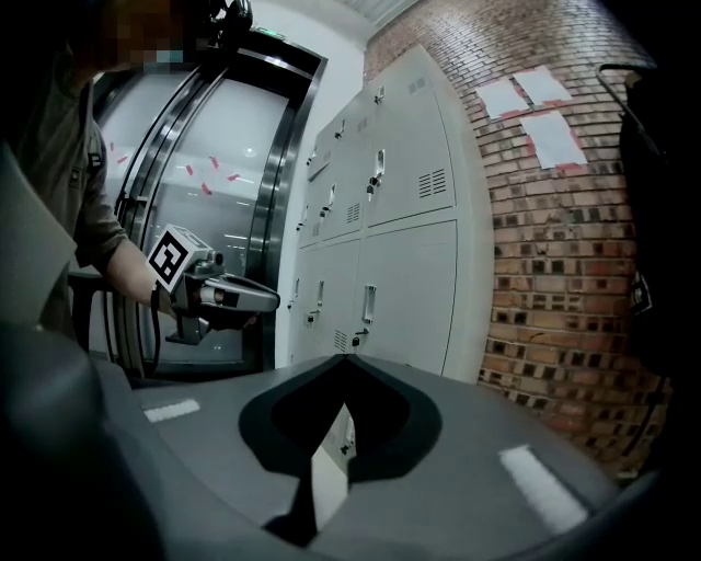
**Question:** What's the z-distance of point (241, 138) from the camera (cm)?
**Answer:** 88.9

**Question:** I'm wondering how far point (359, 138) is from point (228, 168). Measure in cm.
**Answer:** 95.1

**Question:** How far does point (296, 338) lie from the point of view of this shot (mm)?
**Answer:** 869

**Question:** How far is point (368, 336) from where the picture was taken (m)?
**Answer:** 0.448

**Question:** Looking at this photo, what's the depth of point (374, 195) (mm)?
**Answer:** 489

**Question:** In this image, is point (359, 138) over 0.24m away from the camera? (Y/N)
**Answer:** Y

